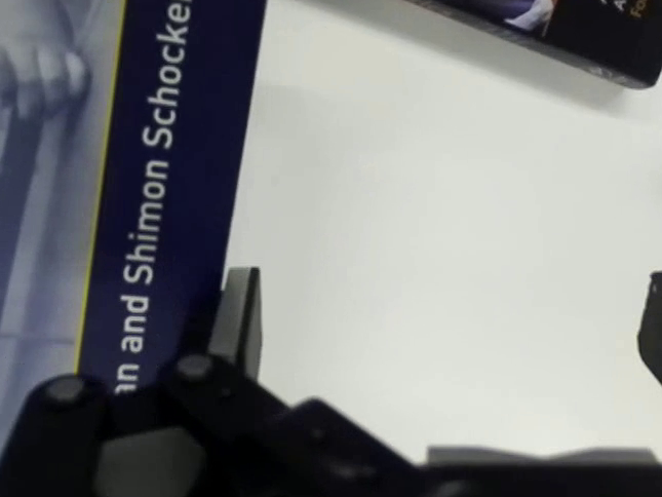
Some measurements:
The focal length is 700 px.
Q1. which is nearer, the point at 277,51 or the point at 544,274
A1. The point at 277,51.

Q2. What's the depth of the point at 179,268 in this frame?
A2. 14.7 centimetres.

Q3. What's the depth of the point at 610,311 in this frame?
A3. 24.6 centimetres.

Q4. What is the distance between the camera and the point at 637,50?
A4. 21.2 centimetres.

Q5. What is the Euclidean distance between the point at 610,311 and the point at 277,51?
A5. 14.4 centimetres.

